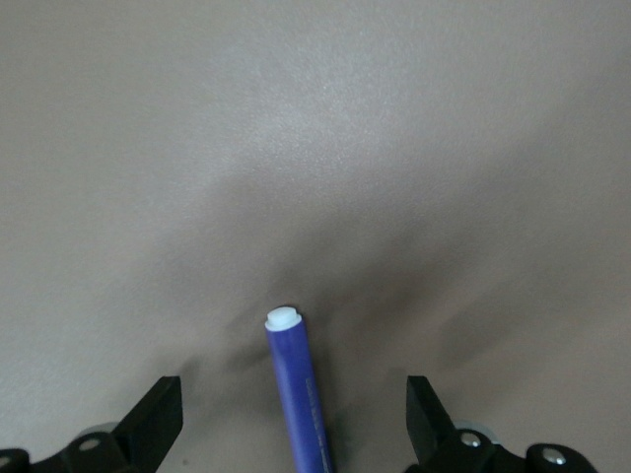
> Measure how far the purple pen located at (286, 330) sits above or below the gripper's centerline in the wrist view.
up: 3.0 cm
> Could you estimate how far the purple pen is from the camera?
~14.4 cm
